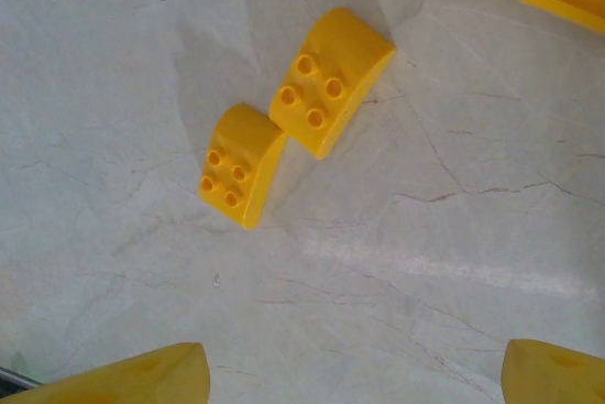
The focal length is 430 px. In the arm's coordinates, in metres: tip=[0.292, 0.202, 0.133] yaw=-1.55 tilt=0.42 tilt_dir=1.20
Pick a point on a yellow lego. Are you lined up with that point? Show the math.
Yellow lego: pixel (343, 56)
Going straight down, the gripper lands at: (452, 203)
Offset right in the image ≈ -0.045 m
Offset up in the image ≈ 0.065 m
Image right, in the arm's axes = (cos(yaw), sin(yaw)) = (cos(-1.55), sin(-1.55)) = (0.021, -1.000)
Image up, in the arm's axes = (-sin(yaw), cos(yaw)) = (1.000, 0.021)
Move = offset right · image right + offset up · image up = -0.045 · (0.021, -1.000) + 0.065 · (1.000, 0.021) = (0.064, 0.046) m
New position = tip + move = (0.292, 0.202) + (0.064, 0.046) = (0.356, 0.248) m
Length of the move = √(0.064² + 0.046²) = 0.079 m
Lined up (within 0.02 m)? 0.079 ≥ 0.02, so no
